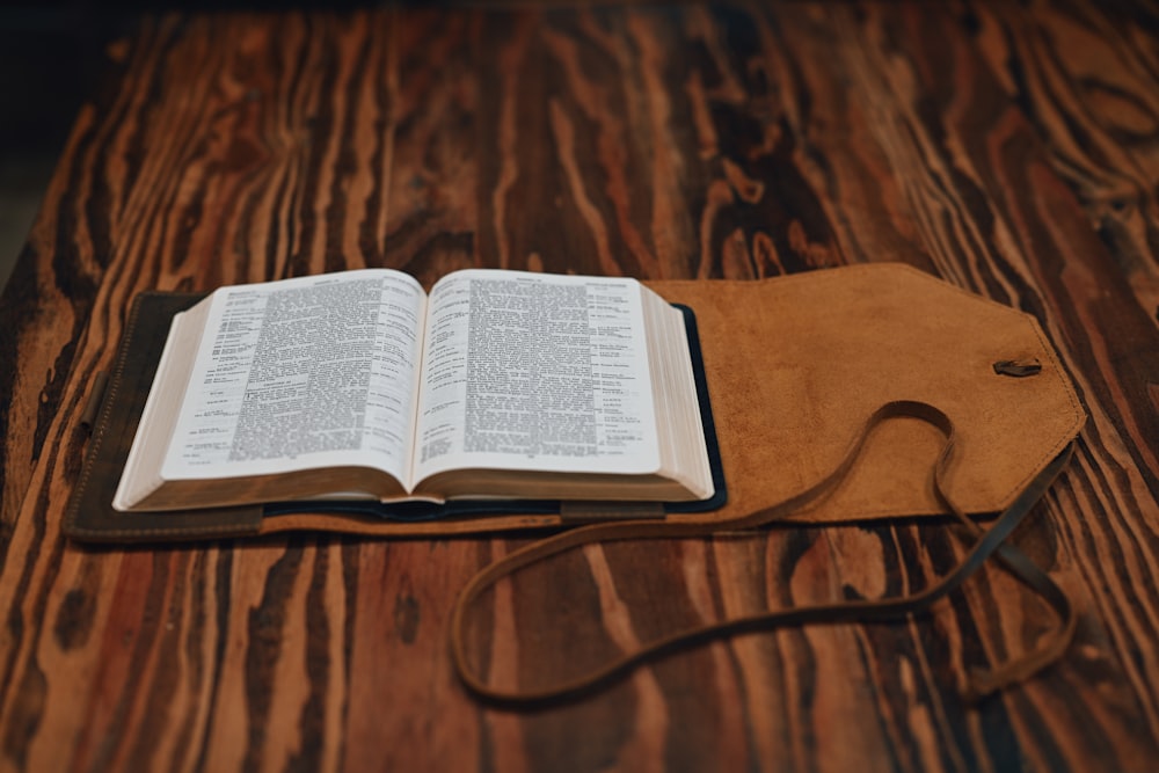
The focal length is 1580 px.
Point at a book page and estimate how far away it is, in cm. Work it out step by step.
Location: (303, 377)
Opposite edges: (166, 456), (423, 316)
Size in pixels = √((423 - 166)² + (456 - 316)²) = 293 px
True size ≈ 15.4 cm
Depth = focal length × true size / size in pixels = 1580 × 15.4 / 293 = 83.0 cm
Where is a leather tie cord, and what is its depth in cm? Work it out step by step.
Location: (794, 614)
Opposite edges: (451, 624), (1017, 549)
Size in pixels = √((1017 - 451)² + (624 - 549)²) = 571 px
True size ≈ 28.4 cm
Depth = focal length × true size / size in pixels = 1580 × 28.4 / 571 = 78.6 cm
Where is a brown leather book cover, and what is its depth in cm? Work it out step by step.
Location: (760, 409)
Opposite edges: (86, 465), (1066, 381)
Size in pixels = √((1066 - 86)² + (465 - 381)²) = 984 px
True size ≈ 54.6 cm
Depth = focal length × true size / size in pixels = 1580 × 54.6 / 984 = 87.7 cm
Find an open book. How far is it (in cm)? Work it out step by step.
Location: (420, 394)
Opposite edges: (146, 403), (693, 385)
Size in pixels = √((693 - 146)² + (403 - 385)²) = 547 px
True size ≈ 28.6 cm
Depth = focal length × true size / size in pixels = 1580 × 28.6 / 547 = 82.6 cm
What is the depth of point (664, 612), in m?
0.784
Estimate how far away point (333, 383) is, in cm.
82.0
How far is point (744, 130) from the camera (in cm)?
112.7
